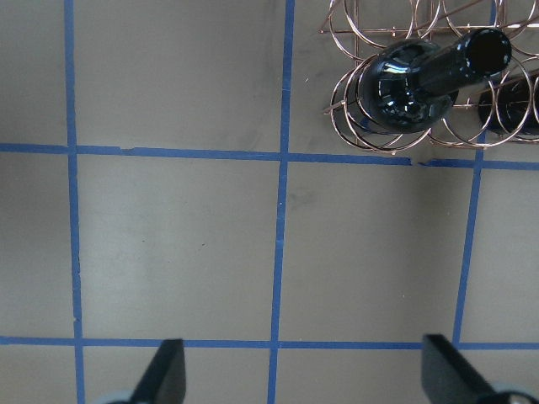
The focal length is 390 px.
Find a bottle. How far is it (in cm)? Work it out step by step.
Position in the image: (410, 84)
Edges: (409, 39), (455, 98)
Span in pixels = √((455 - 409)² + (98 - 39)²) = 75 px
Real span ≈ 5.6 cm
Distance = focal length · real span / span in pixels = 390 · 5.6 / 75 = 29.1 cm
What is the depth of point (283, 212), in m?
0.472
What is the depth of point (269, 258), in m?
0.481
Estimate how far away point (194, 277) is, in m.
0.481
